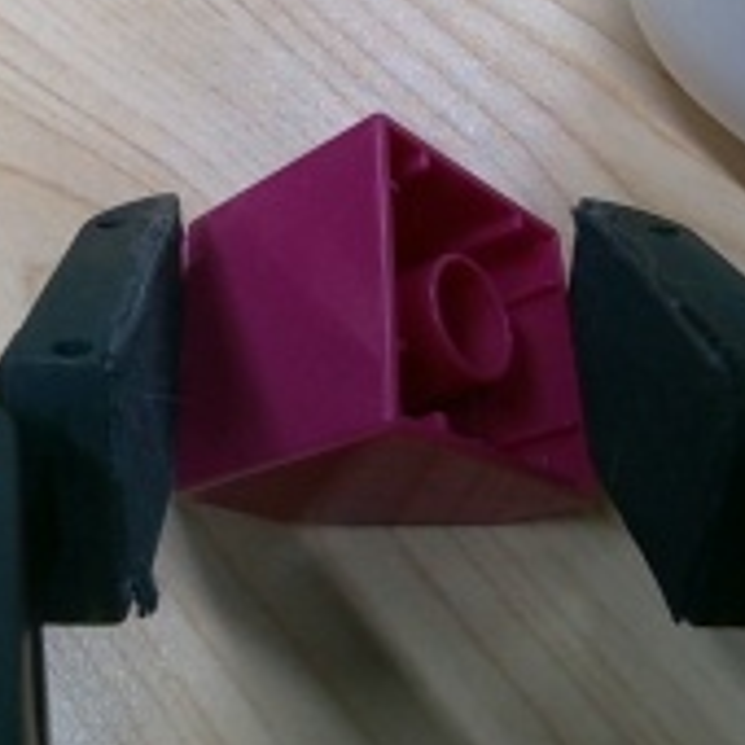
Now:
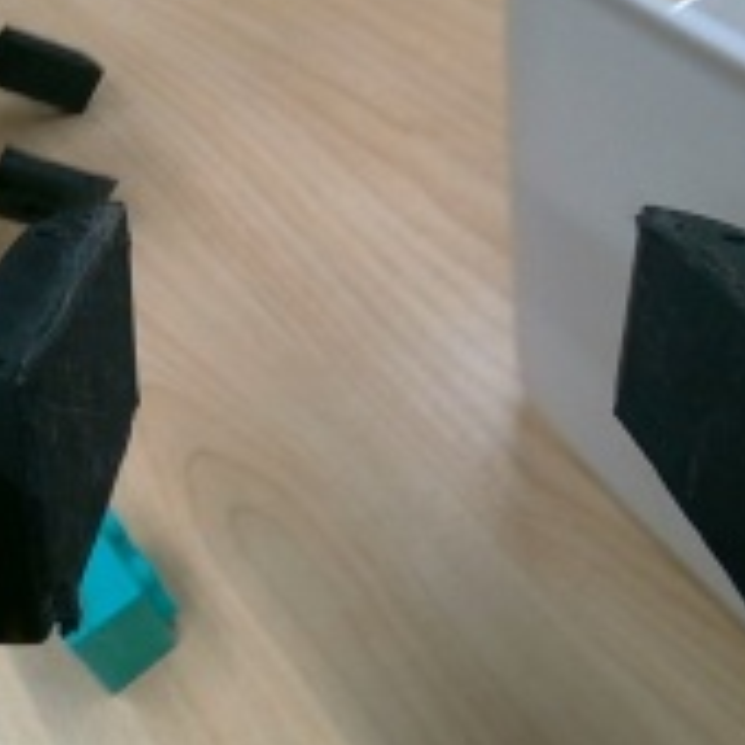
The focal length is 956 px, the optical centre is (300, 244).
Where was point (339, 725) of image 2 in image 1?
[262, 719]
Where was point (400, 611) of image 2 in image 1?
hidden
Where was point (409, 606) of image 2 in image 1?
hidden
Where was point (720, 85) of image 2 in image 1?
out of view
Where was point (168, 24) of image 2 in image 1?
out of view
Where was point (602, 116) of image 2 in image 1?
out of view
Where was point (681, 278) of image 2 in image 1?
on the gripper
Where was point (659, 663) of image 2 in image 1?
out of view
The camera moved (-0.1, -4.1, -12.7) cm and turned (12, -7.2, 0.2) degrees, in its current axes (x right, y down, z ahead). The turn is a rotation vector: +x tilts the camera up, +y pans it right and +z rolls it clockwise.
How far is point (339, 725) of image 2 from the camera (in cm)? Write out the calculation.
Match in image 1: (262, 719)
Lens distortion: small
Without the rotation = (262, 719) rotated by (-12, 7.2, -0.2) degrees = (388, 1005)
Parallax in y = 1005 - 725 = 280 px
Pixels from centre = 1005 - 244 = 761 px
Depth = (focal length * move down - pixels from centre * move ahead) / parallax = (956 * (-4.1) - 761 * (-12.7)) / 280 = (-3919.6 - (-9664.7)) / 280 = 5745.1 / 280 = 20.5 cm
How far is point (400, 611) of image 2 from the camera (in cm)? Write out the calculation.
Match in image 1: hidden, so can't triangulate
Estimated depth ≈ 22.4 cm
